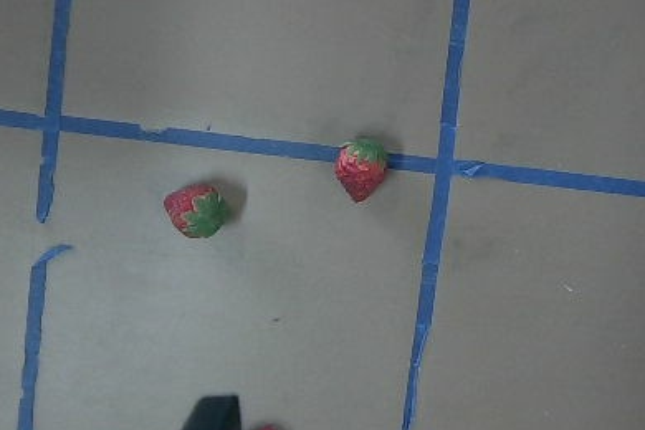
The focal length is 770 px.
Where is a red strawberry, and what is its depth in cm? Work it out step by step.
Pixel: (361, 167)
Edges: (342, 184), (381, 145)
Span in pixels = sqrt((381 - 342)**2 + (184 - 145)**2) = 55 px
Actual span ~ 3.2 cm
Distance = focal length * actual span / span in pixels = 770 * 3.2 / 55 = 44.8 cm
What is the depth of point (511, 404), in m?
0.493
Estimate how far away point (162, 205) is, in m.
0.480
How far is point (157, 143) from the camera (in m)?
0.475
